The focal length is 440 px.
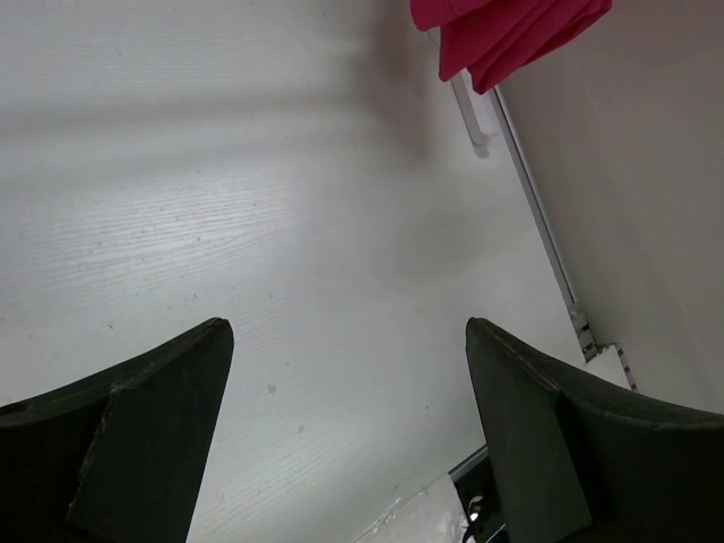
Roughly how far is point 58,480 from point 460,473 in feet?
1.583

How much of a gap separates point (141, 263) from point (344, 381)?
212 mm

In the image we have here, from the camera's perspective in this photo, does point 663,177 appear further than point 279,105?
Yes

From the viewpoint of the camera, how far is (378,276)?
485 millimetres

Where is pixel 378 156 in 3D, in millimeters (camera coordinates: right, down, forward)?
(16, -144, 524)

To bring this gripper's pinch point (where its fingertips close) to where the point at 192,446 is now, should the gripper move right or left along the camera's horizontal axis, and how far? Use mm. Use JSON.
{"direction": "left", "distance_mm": 39}

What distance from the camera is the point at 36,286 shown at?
31.8 cm

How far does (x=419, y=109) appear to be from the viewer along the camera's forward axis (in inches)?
22.85

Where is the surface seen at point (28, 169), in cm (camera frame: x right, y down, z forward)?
(-25.5, -8.2, 33.1)

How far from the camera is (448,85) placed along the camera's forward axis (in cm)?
62.5

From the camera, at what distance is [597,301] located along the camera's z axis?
705 millimetres

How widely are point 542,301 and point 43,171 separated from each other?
59.4 cm

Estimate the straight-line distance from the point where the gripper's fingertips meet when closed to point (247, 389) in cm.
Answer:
26.5

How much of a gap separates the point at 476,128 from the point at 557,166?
0.171m

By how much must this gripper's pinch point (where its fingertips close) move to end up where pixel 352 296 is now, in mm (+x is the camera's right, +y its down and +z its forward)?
(-8, 4, 313)

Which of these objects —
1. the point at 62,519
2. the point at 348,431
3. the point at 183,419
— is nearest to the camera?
the point at 62,519

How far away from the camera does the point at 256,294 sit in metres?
0.407

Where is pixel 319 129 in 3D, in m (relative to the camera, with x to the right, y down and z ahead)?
(-0.050, -0.163, 0.487)

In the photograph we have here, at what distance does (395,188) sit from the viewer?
527 mm

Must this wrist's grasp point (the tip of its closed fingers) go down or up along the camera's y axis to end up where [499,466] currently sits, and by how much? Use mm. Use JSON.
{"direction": "down", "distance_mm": 33}

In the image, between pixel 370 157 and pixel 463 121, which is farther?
pixel 463 121

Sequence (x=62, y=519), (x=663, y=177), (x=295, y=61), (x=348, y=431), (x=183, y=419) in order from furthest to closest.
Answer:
1. (x=663, y=177)
2. (x=295, y=61)
3. (x=348, y=431)
4. (x=183, y=419)
5. (x=62, y=519)

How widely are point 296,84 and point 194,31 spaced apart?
111 millimetres

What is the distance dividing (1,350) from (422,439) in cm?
37.4

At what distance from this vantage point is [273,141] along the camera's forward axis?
1.480 ft

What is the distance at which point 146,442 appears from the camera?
0.300 feet

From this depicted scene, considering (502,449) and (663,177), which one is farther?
(663,177)
